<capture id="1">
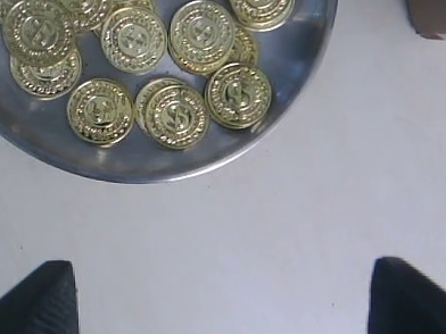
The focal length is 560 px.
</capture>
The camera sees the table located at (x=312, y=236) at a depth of 33 cm.
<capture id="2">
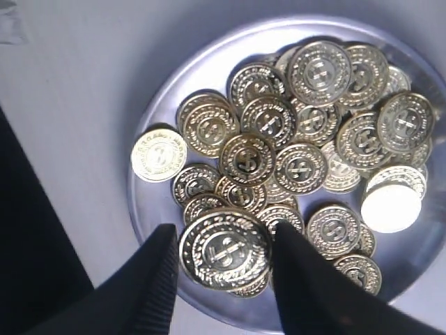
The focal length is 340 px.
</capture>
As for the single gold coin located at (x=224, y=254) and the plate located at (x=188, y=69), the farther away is the plate.
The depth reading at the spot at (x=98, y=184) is 22 cm.
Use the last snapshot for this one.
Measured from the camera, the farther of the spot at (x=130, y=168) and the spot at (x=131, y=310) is the spot at (x=130, y=168).
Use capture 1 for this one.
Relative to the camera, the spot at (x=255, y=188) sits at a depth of 32 cm.
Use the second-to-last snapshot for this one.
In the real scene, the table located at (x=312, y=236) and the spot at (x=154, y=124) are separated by 11 cm, point to point.
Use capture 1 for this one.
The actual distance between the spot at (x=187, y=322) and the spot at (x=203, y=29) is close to 16 cm.
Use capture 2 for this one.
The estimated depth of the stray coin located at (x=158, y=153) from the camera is 20 cm.
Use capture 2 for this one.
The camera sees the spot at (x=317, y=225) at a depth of 22 cm.
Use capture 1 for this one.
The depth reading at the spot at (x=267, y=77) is 30 cm.
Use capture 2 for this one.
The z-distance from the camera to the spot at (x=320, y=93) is 19 cm.
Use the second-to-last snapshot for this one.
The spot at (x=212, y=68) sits 29 cm from the camera.
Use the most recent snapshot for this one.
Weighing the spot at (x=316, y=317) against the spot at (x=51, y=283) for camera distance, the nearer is the spot at (x=316, y=317).
